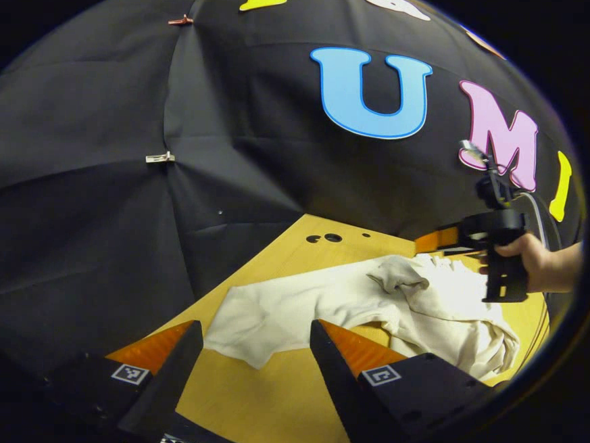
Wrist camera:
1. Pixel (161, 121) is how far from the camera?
519 mm
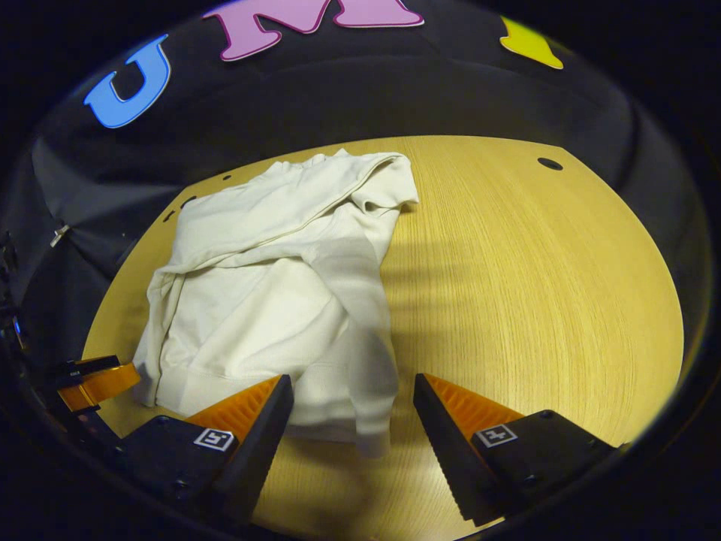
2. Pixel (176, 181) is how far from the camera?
553 mm
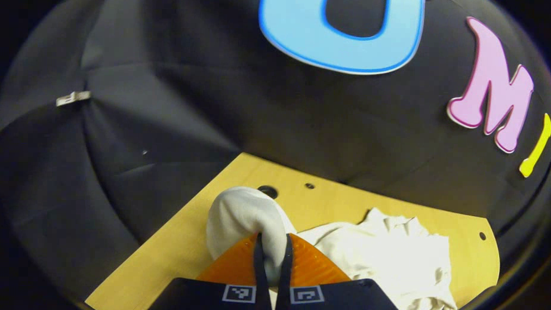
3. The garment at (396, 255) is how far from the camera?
311 mm
